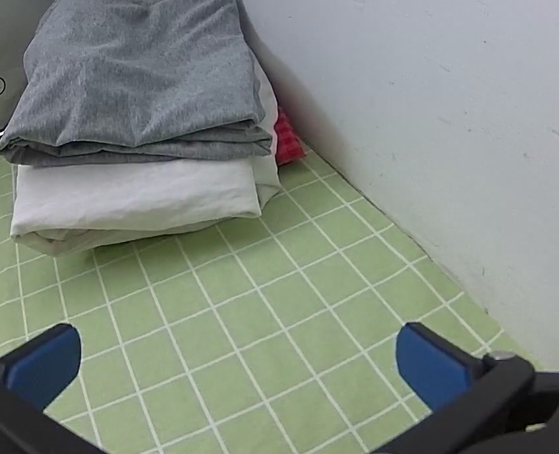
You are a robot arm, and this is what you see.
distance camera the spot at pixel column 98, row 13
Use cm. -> approx. 42.5 cm
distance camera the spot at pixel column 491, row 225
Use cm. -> approx. 29.3 cm
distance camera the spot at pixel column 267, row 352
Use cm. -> approx. 33.2 cm
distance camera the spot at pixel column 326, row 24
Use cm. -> approx. 37.4 cm
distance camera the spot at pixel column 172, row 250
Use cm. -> approx. 41.4 cm
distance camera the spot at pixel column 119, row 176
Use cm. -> approx. 36.8 cm
